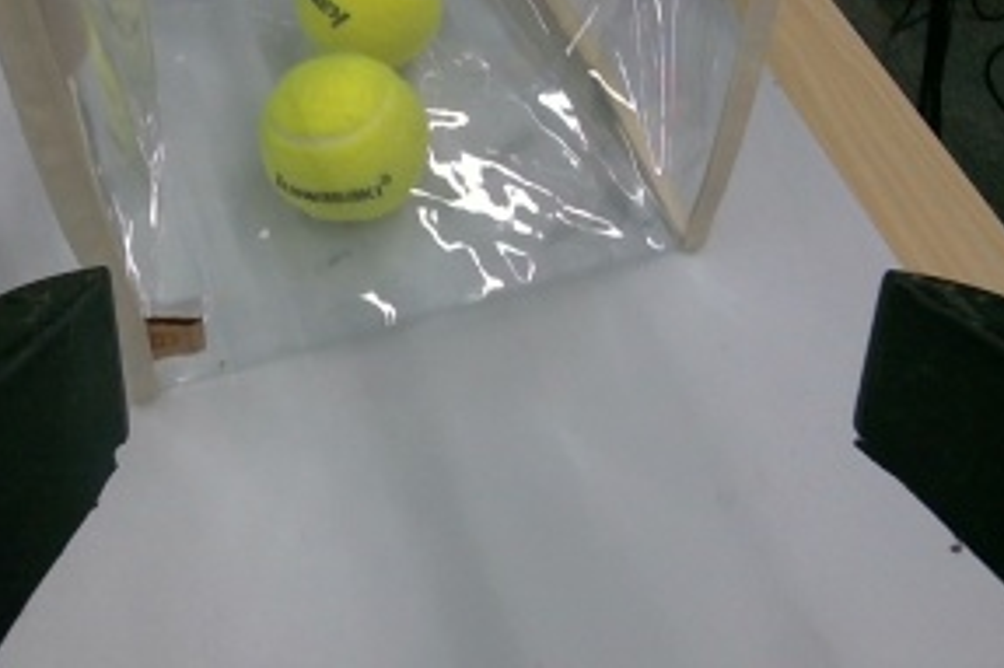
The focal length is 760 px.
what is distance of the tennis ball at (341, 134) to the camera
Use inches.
10.9 in.

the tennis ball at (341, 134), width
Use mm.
64 mm.

